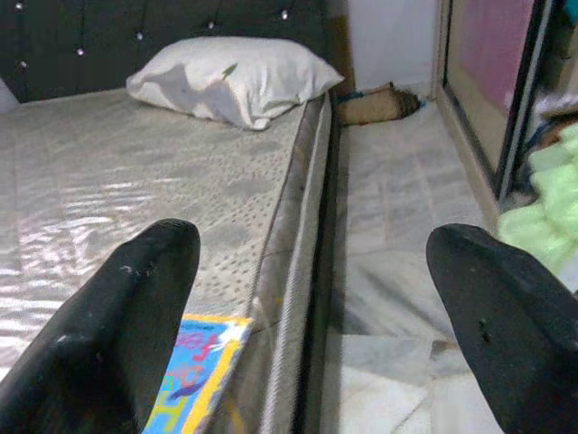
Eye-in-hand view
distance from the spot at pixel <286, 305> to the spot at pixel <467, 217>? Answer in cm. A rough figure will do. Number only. 75
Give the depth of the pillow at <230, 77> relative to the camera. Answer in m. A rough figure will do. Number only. 0.93
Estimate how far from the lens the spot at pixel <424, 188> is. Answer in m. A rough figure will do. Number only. 1.22
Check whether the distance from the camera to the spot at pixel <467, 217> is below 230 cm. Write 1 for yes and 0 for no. 1
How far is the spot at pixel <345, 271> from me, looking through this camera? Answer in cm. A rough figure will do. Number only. 103
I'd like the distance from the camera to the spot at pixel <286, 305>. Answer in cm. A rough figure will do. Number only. 57
